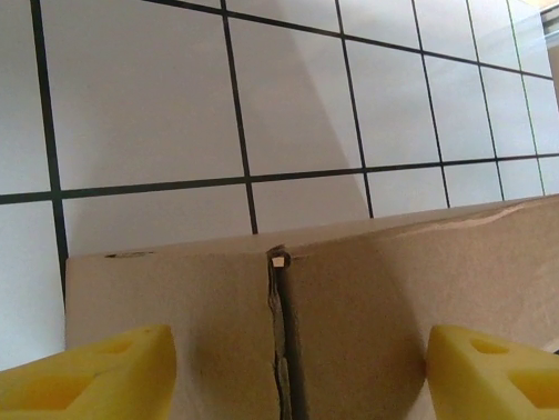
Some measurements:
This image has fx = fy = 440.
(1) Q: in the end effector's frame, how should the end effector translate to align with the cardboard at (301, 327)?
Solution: Right by 0.0 inches, up by 0.7 inches.
